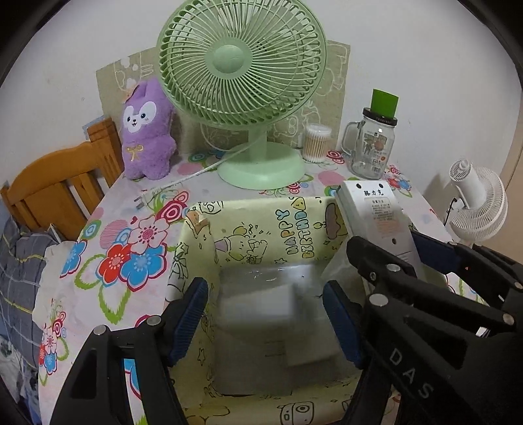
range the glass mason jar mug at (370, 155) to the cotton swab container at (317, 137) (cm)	11.2
